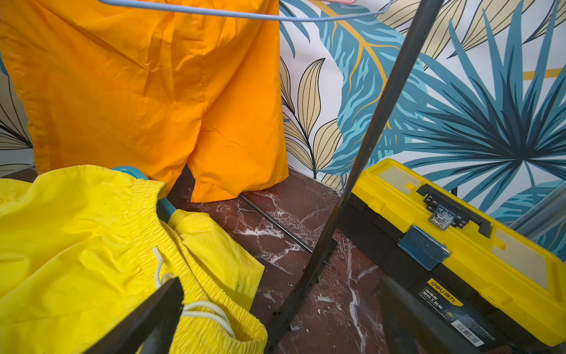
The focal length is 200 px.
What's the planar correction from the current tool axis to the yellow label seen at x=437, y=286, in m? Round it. Right 0.30 m / down 0.26 m.
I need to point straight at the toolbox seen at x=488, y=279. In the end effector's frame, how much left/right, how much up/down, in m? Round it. Right 0.33 m / down 0.19 m.
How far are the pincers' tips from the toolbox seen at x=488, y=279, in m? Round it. 0.41 m.
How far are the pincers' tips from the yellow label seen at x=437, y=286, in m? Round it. 0.44 m.
